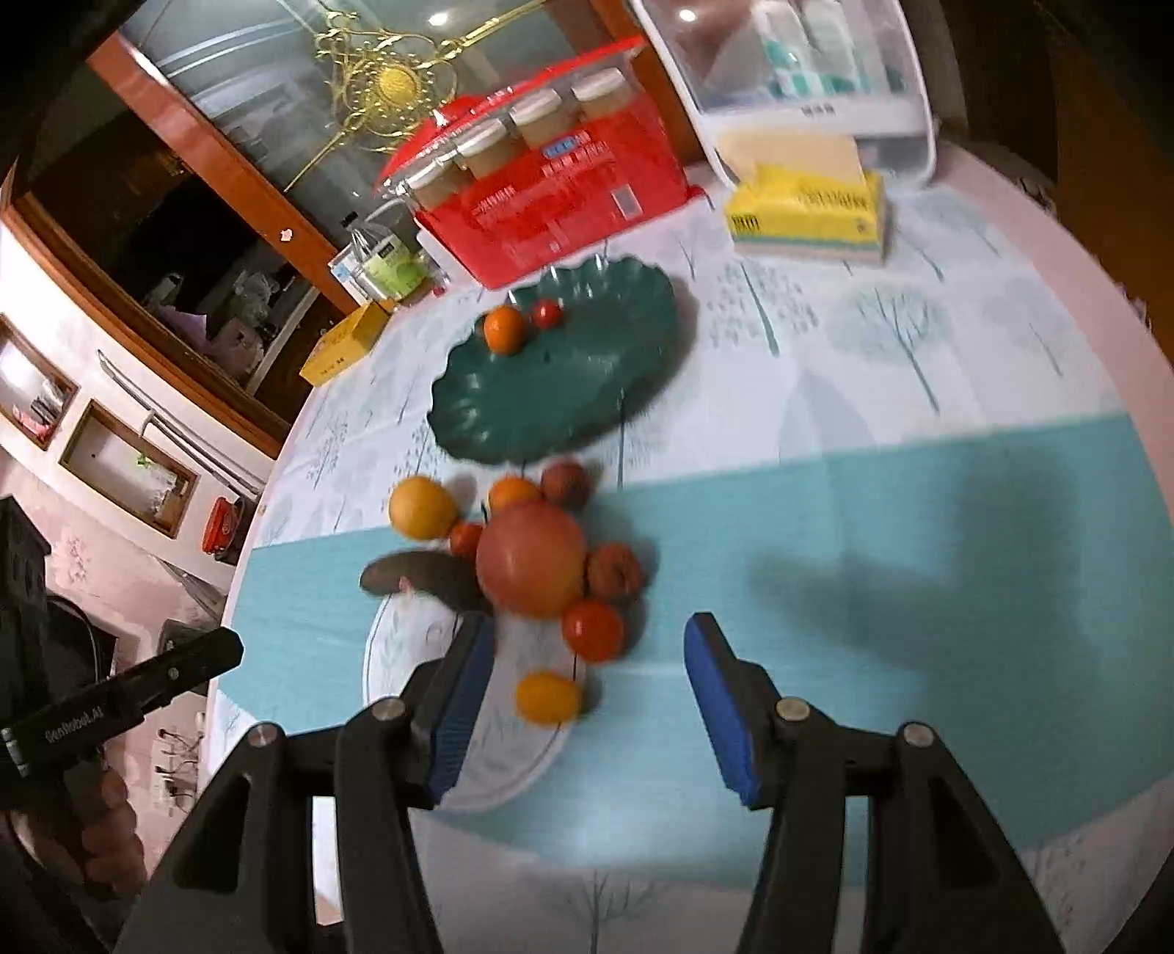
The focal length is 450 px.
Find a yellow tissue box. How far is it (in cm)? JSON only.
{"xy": [360, 329], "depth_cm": 63.1}
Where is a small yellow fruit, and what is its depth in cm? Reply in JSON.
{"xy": [422, 508], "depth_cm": 31.8}
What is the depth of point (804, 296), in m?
0.289
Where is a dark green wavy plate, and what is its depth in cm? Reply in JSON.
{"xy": [527, 405], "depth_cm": 36.5}
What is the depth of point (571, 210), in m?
0.418
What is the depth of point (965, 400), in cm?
19.7
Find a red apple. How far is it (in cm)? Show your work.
Position in the image: (532, 555)
Endpoints: (525, 615), (536, 500)
Span in the image = √((536 − 525)² + (615 − 500)²) = 116 px
Physical span ≈ 6.1 cm
Depth = focal length × physical span ÷ span in the image = 450 × 6.1 ÷ 116 = 23.7 cm
